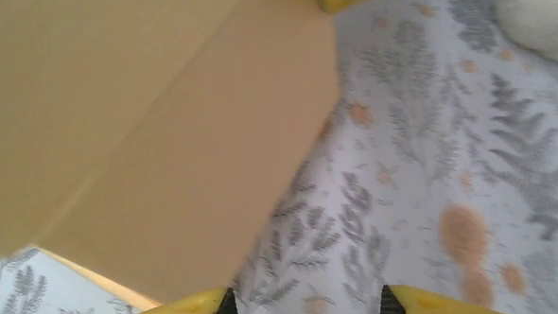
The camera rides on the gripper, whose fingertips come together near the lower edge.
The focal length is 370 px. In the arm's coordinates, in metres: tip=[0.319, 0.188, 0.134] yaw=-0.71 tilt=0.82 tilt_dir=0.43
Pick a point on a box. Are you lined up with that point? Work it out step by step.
Box: at (168, 74)
Where the gripper would land if lowered vertically: (217, 288)
Error right in the picture ≈ -0.039 m
Error up in the picture ≈ 0.060 m
Picture right, in the arm's axes = (cos(yaw), sin(yaw)) = (cos(-0.71), sin(-0.71)) = (0.758, -0.652)
Picture up, in the arm's axes = (-sin(yaw), cos(yaw)) = (0.652, 0.758)
Move = error right × picture right + error up × picture up = -0.039 × (0.758, -0.652) + 0.060 × (0.652, 0.758) = (0.010, 0.071) m
New position = tip + move = (0.319, 0.188) + (0.010, 0.071) = (0.329, 0.259) m
Distance to move = √(0.010² + 0.071²) = 0.072 m
Lined up (within 0.02 m)? 0.072 ≥ 0.02, so no
